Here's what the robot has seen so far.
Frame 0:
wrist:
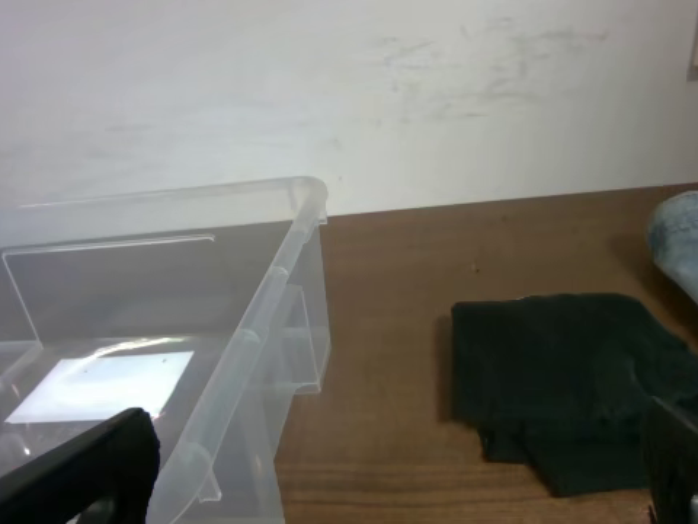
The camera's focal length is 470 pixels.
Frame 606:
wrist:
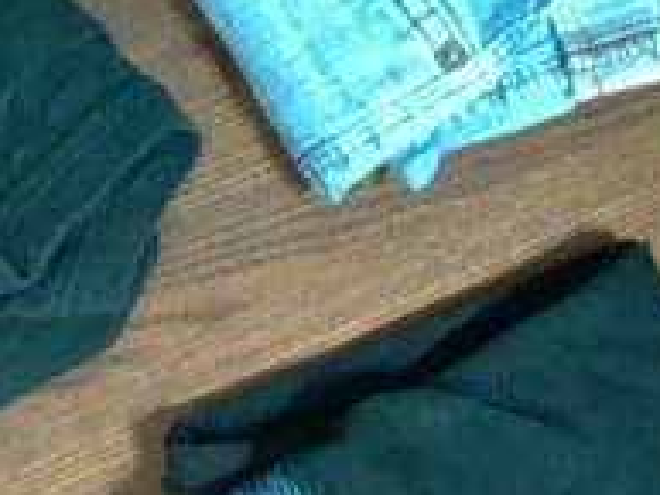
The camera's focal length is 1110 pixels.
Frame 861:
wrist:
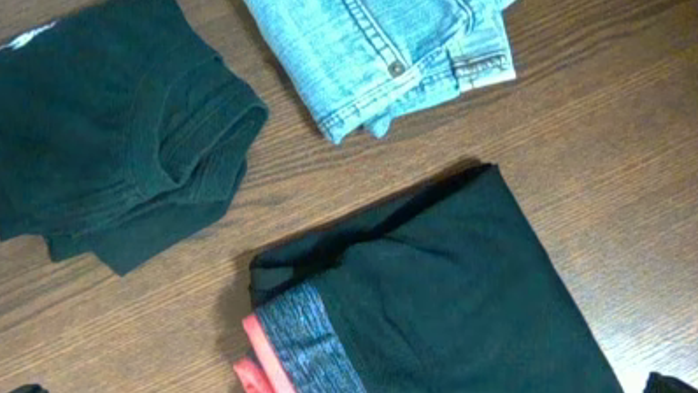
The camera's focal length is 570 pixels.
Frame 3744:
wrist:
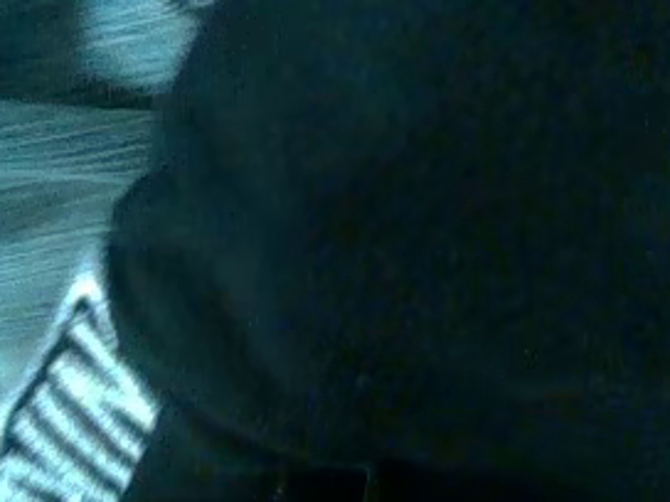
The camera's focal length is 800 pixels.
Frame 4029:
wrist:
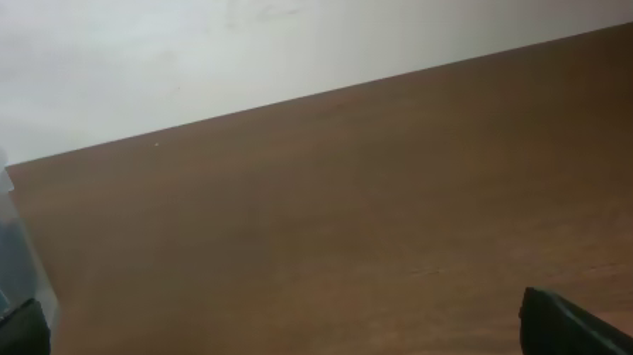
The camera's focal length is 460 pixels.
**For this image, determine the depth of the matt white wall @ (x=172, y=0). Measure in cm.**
53.1 cm

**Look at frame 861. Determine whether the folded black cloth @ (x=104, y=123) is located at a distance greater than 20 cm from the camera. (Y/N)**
Y

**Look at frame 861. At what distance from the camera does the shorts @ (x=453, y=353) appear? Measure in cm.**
33.3 cm

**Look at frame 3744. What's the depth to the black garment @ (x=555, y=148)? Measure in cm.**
10.7 cm

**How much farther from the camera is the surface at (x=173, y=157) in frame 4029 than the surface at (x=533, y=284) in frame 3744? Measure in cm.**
42.3 cm

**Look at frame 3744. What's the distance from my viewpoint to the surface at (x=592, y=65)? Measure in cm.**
10.7 cm

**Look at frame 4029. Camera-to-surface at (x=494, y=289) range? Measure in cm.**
31.2 cm

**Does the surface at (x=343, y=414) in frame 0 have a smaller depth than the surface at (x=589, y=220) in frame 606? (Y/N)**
Y

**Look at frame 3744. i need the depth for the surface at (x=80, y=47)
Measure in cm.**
12.3 cm

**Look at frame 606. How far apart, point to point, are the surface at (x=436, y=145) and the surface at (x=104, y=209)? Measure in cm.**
10.6 cm

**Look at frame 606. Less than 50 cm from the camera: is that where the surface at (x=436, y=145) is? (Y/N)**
Y

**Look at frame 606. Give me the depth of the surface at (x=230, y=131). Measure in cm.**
38.0 cm

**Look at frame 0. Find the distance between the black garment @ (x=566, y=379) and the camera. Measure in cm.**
27.8 cm

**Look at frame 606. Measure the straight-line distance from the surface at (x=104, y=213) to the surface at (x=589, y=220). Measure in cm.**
16.1 cm

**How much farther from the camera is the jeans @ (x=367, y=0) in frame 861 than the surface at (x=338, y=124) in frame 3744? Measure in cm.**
24.5 cm

